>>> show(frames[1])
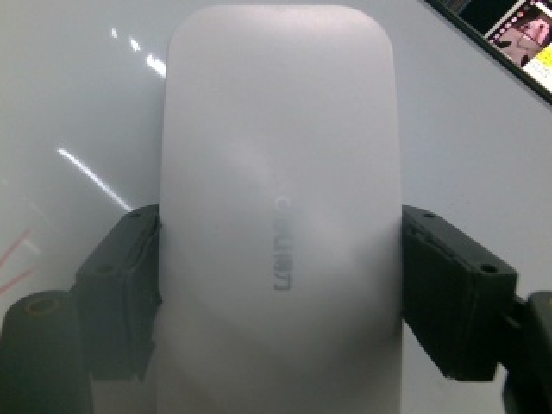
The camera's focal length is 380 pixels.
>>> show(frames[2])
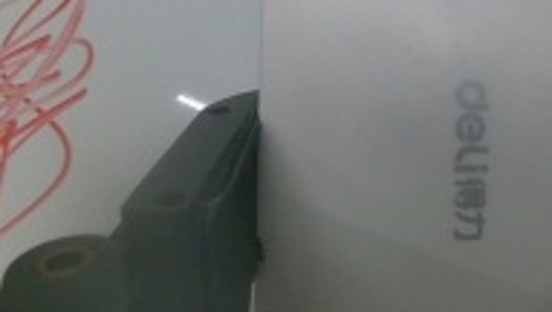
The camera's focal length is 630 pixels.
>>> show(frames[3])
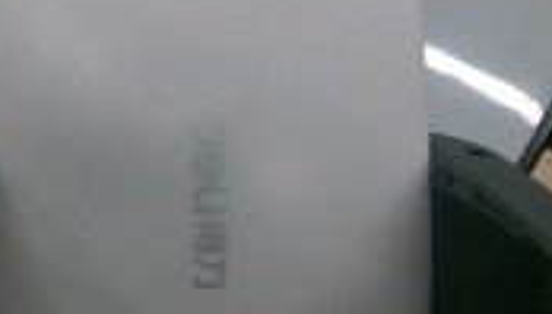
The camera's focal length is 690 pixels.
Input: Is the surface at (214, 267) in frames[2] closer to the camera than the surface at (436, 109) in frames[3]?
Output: Yes.
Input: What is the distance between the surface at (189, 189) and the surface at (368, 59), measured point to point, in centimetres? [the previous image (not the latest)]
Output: 3.0 cm.
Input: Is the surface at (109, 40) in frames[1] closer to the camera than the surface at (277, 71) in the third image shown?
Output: No.
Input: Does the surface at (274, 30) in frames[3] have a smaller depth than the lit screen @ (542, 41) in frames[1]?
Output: Yes.
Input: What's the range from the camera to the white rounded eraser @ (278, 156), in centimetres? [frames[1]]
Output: 9.1 cm.
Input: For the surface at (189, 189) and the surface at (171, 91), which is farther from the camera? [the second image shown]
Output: The surface at (171, 91).
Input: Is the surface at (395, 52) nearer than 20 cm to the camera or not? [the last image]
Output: Yes.
